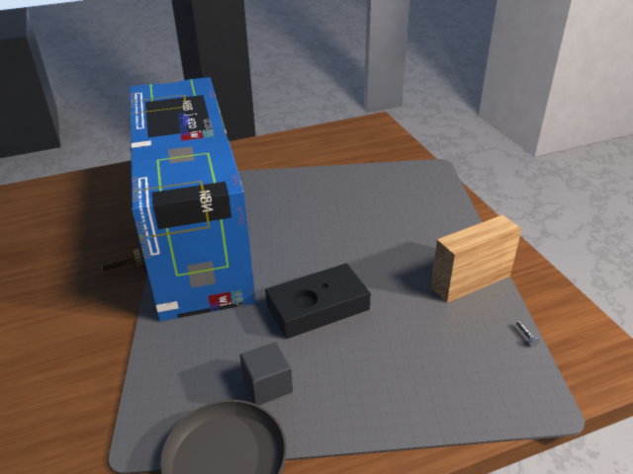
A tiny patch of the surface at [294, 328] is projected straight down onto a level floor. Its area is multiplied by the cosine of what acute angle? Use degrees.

90

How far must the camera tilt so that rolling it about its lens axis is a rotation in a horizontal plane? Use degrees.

52

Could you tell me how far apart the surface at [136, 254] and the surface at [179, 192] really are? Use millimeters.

145

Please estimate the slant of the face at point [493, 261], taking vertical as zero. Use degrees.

0

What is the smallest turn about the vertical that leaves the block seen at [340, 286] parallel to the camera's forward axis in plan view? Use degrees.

66

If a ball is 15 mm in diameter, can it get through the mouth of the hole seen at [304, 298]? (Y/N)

Y

